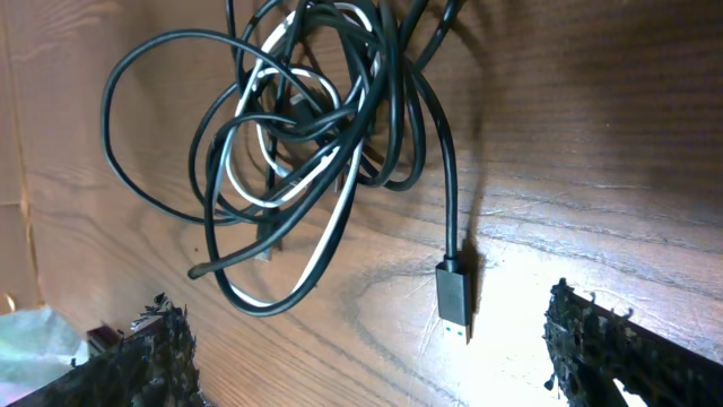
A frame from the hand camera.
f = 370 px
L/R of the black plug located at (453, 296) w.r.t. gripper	right
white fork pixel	not in view
